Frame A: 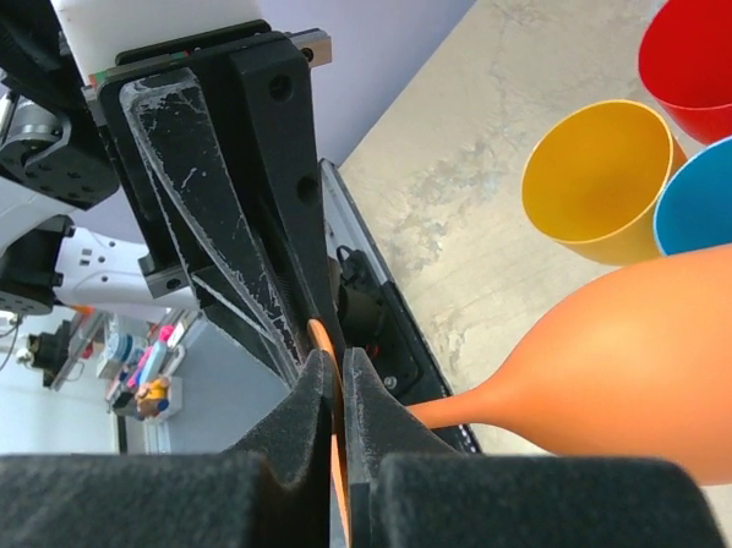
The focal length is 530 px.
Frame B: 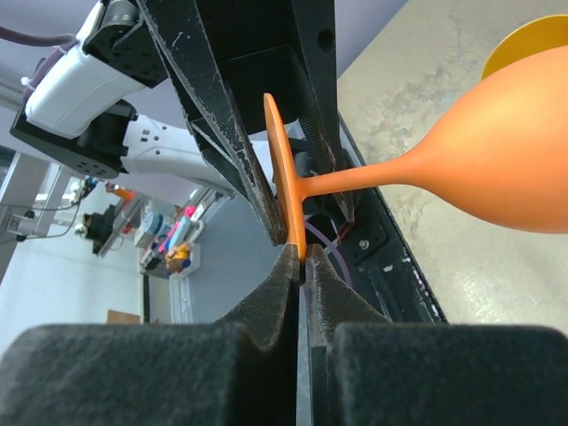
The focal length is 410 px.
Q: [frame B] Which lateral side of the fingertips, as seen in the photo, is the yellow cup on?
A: right
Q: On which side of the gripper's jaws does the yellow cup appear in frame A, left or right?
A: right
